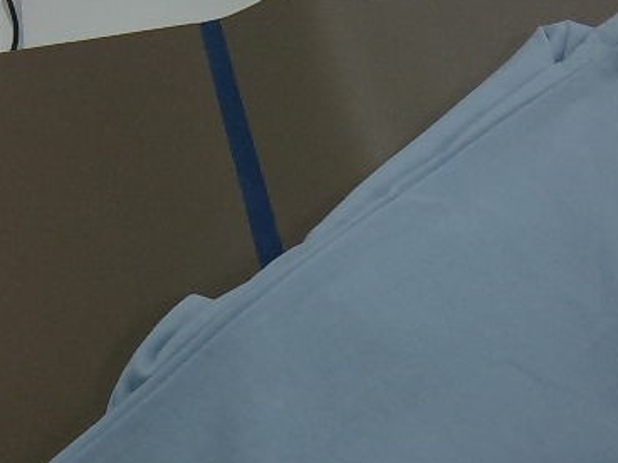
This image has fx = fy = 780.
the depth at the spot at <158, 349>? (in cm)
Somewhere near 27.4 cm.
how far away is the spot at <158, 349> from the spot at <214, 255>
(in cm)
Best guess: 4.4 cm.
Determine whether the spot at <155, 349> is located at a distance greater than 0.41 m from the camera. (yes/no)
no
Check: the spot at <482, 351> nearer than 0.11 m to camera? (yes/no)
no
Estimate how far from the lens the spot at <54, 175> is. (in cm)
It's about 31.9 cm away.
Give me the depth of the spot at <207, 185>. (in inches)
Close to 12.5 in.
